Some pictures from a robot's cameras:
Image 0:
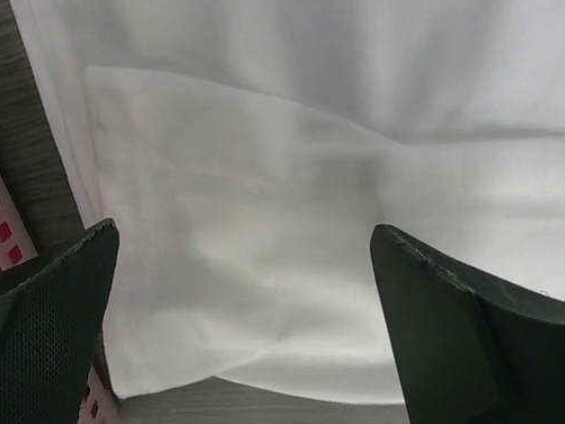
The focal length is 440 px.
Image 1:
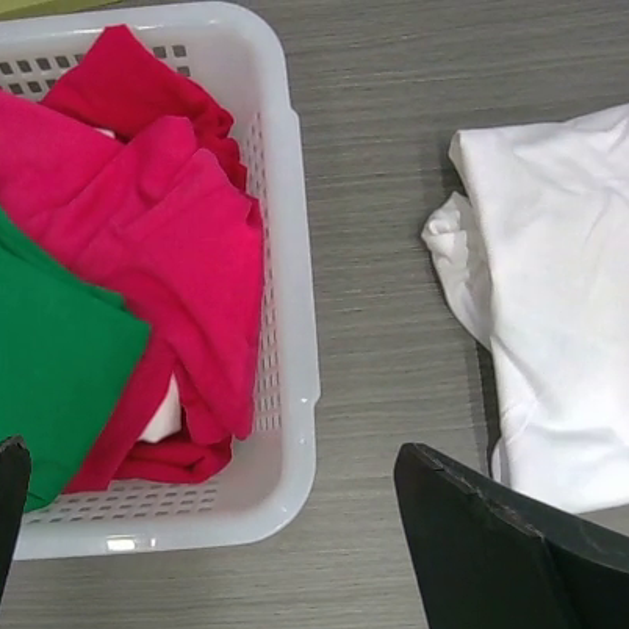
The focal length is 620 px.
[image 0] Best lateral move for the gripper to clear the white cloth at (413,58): left.
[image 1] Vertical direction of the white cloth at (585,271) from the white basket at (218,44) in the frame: down
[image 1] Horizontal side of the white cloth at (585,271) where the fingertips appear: left
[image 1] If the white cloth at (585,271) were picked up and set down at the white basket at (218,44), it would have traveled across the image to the left.
